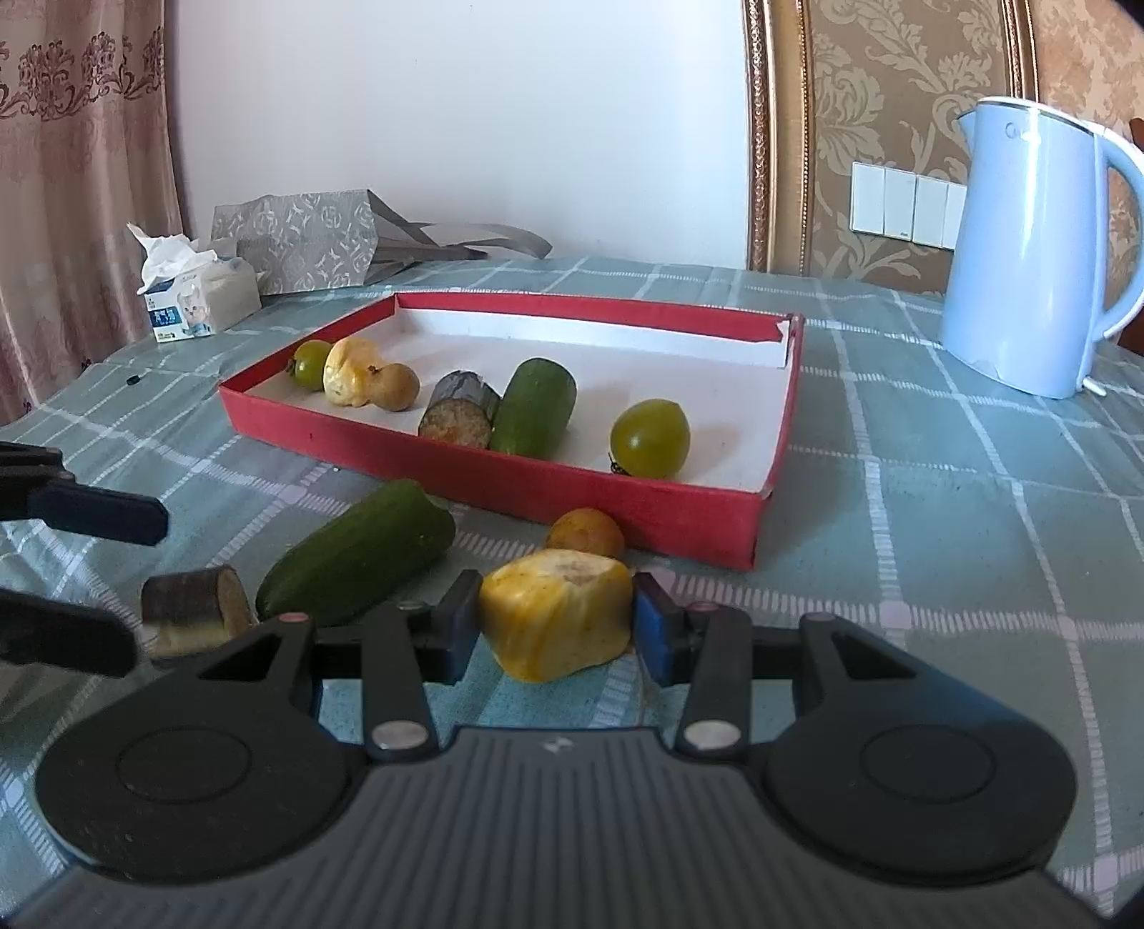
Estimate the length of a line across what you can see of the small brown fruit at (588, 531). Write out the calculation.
Physical size ≈ 2.5 cm
Edge pixels: (552, 525), (624, 537)
Size in pixels = √((624 − 552)² + (537 − 525)²) = 73 px
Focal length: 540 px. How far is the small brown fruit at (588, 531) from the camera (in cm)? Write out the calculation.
Depth = focal length × physical size ÷ size in pixels = 540 × 2.5 ÷ 73 = 18.5 cm
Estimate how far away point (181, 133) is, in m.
0.886
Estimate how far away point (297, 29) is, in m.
0.691
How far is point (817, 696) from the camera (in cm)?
6.4
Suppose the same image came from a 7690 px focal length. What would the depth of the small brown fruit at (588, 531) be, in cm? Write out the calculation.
Depth = focal length × physical size ÷ size in pixels = 7690 × 2.5 ÷ 73 = 263.4 cm
